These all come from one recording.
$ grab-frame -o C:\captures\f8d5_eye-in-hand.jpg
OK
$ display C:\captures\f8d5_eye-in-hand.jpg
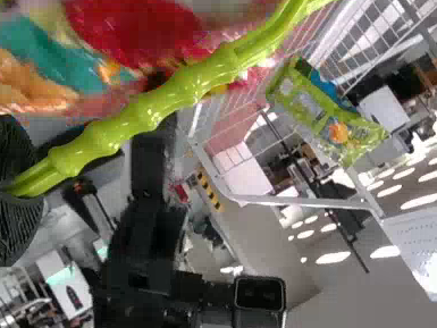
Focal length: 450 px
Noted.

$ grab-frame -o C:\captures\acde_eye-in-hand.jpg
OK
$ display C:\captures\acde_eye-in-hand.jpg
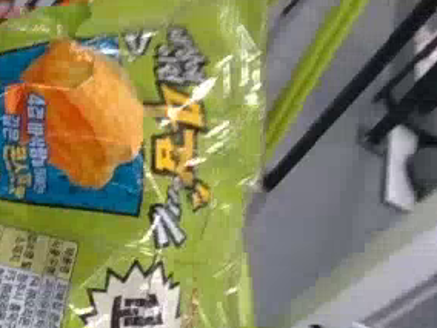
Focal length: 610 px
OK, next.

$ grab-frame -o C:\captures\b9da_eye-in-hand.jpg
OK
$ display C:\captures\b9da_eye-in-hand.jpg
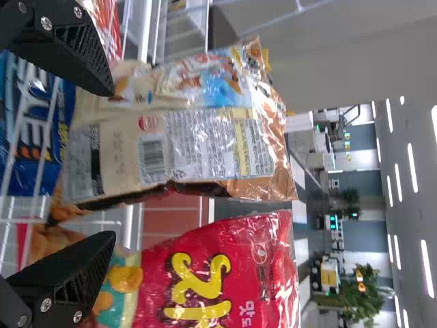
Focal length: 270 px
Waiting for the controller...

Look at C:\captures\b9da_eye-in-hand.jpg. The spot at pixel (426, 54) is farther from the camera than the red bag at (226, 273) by 47 inches.
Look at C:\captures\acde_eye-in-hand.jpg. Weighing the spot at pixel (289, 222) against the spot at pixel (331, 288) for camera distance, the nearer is the spot at pixel (331, 288).
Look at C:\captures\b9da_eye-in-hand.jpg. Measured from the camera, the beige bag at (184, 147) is 8 inches away.
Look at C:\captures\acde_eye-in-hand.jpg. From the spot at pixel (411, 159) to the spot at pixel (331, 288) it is 78 inches.
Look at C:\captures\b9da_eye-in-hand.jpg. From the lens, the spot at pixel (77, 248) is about 5 inches away.
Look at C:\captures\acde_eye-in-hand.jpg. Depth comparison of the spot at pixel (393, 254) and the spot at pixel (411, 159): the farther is the spot at pixel (411, 159).
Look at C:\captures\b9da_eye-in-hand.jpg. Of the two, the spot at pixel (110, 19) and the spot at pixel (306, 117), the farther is the spot at pixel (306, 117).
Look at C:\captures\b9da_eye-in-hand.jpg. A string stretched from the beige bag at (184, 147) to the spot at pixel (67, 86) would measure 7 inches.
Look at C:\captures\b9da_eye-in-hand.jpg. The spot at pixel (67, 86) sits 11 inches from the camera.
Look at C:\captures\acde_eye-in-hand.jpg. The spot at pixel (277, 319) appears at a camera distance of 10 inches.
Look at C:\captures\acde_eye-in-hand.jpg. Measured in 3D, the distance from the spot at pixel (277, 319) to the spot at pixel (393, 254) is 3 inches.
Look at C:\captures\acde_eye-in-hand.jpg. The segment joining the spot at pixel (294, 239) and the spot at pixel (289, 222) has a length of 2 inches.
